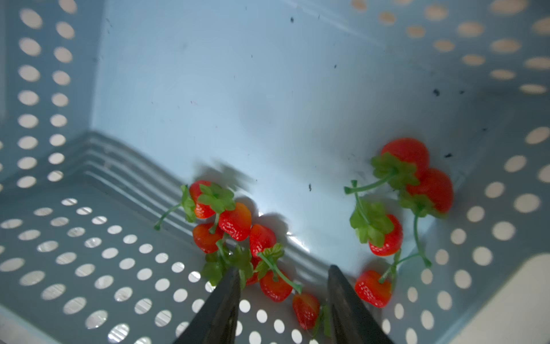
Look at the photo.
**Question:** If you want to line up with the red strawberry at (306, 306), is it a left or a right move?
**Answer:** right

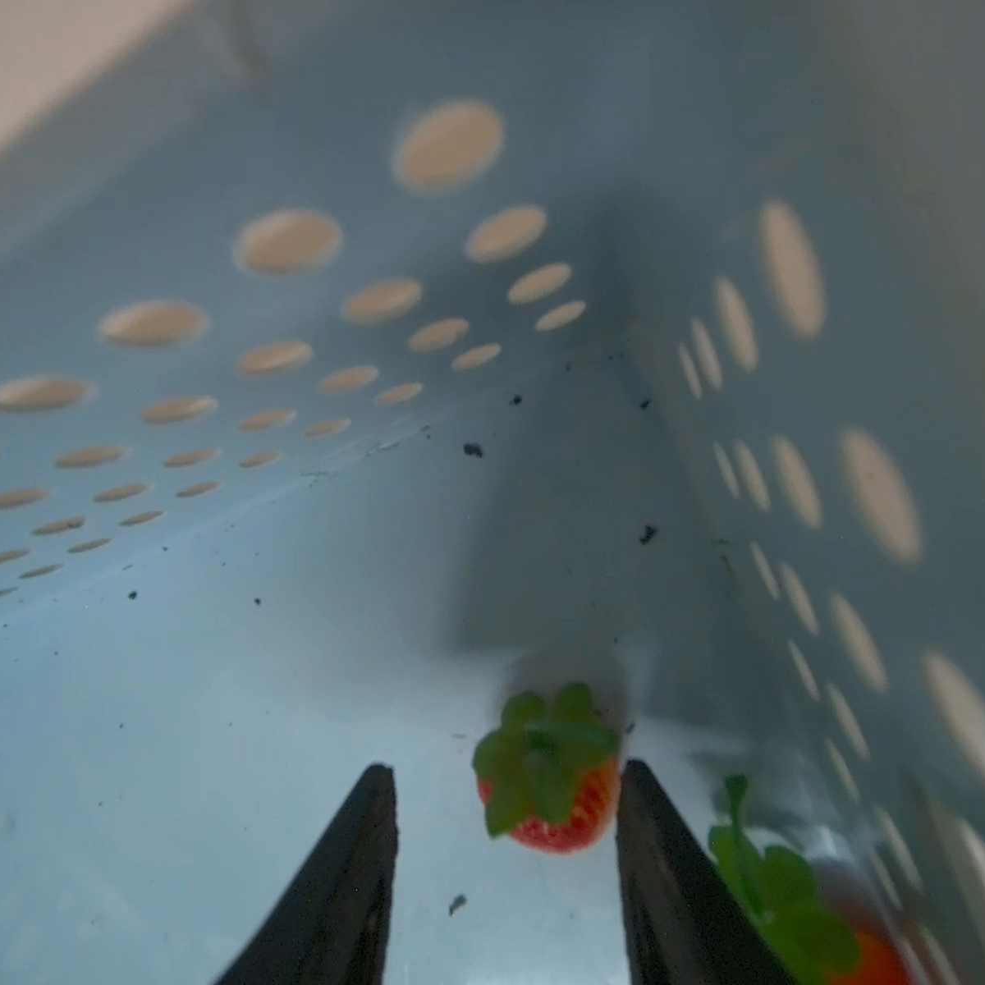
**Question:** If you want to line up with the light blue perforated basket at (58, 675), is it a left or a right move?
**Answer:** left

